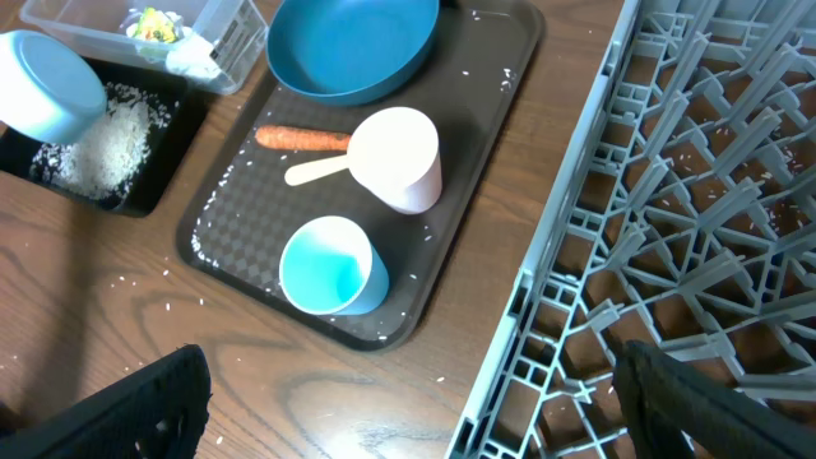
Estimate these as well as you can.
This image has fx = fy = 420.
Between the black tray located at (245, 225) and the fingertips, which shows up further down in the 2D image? the fingertips
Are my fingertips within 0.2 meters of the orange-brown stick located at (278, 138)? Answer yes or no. no
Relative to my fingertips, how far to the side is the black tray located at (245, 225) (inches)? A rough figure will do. 7 inches left
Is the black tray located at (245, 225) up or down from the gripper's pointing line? down
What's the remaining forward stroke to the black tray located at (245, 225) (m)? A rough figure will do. 0.34 meters
